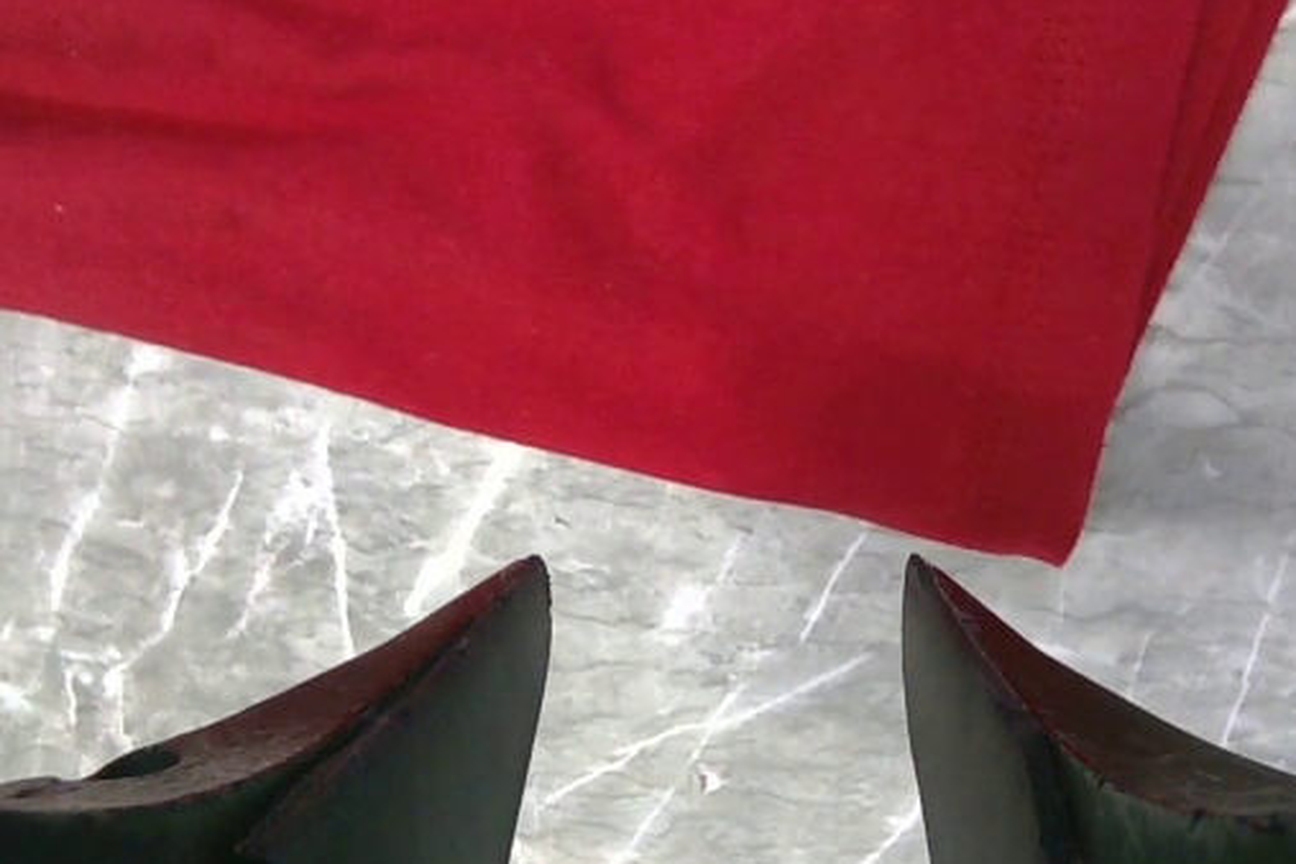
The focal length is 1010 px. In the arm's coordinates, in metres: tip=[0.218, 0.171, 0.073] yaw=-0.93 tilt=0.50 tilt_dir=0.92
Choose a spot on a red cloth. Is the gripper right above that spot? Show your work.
Red cloth: at (763, 175)
Going straight down, the gripper lands at: (777, 441)
Error right in the picture ≈ -0.003 m
Error up in the picture ≈ 0.052 m
Picture right, in the arm's axes = (cos(yaw), sin(yaw)) = (cos(-0.93), sin(-0.93)) = (0.598, -0.802)
Picture up, in the arm's axes = (-sin(yaw), cos(yaw)) = (0.802, 0.598)
Move = error right × picture right + error up × picture up = -0.003 × (0.598, -0.802) + 0.052 × (0.802, 0.598) = (0.040, 0.034) m
Target = tip + move = (0.218, 0.171) + (0.040, 0.034) = (0.258, 0.205) m
Length of the move = √(0.040² + 0.034²) = 0.052 m
Lined up (within 0.02 m)? 0.052 ≥ 0.02, so no
